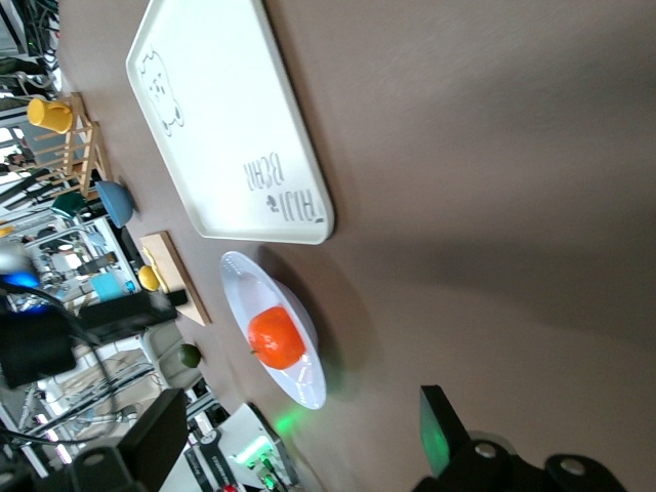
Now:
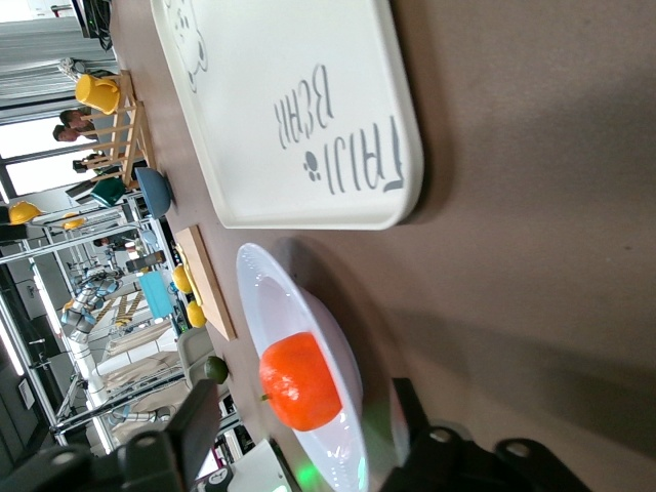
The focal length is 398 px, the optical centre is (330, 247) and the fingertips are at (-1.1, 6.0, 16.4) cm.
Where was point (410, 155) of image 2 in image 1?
[326, 209]
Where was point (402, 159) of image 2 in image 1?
[323, 210]
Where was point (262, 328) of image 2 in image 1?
[242, 309]
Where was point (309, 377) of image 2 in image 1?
[282, 334]
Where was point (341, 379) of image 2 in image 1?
[304, 332]
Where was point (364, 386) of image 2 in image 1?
[318, 337]
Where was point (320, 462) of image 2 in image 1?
[293, 393]
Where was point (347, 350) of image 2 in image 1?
[305, 315]
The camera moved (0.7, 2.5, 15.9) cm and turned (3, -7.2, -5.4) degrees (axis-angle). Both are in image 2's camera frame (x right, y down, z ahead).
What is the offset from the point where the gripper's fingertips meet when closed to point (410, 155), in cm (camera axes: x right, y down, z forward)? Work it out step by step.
In image 1: (326, 209)
Lens distortion: small
With the camera's turn undone = (326, 209) rotated by (-3, 7.2, 5.4) degrees = (379, 232)
Shift in y = 232 - 155 = 77 px
Pixels from centre = 232 - 247 = -15 px
Depth = (focal length · move down - pixels from centre · move ahead) / shift = (398 · 2.5 - (-15) · 15.9) / 77 = (995 - (-238.5)) / 77 = 1233.5 / 77 = 16.0 cm
Right of the camera = (x - centre x) · depth / focal length = (410 - 330) · 16.0 / 398 = 3.2 cm
Down from the camera = (y - centre y) · depth / focal length = (155 - 247) · 16.0 / 398 = -3.7 cm
From the fingertips = (right, down, depth) - fingertips = (3.2, -3.7, 16.0) - (-1.1, 6.0, 16.4) = (4.3, -9.7, -0.4) cm
Is that point where the fingertips would close? no
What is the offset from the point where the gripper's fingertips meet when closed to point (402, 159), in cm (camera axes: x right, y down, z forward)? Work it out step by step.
In image 1: (323, 210)
Lens distortion: small
With the camera's turn undone = (323, 210) rotated by (-3, 7.2, 5.4) degrees = (376, 233)
Shift in y = 233 - 159 = 74 px
Pixels from centre = 233 - 247 = -14 px
Depth = (focal length · move down - pixels from centre · move ahead) / shift = (398 · 2.5 - (-14) · 15.9) / 74 = (995 - (-222.6)) / 74 = 1217.6 / 74 = 16.5 cm
Right of the camera = (x - centre x) · depth / focal length = (402 - 330) · 16.5 / 398 = 3.0 cm
Down from the camera = (y - centre y) · depth / focal length = (159 - 247) · 16.5 / 398 = -3.6 cm
From the fingertips = (right, down, depth) - fingertips = (3.0, -3.6, 16.5) - (-1.1, 6.0, 16.4) = (4.1, -9.6, 0.1) cm
Is that point where the fingertips would close? no
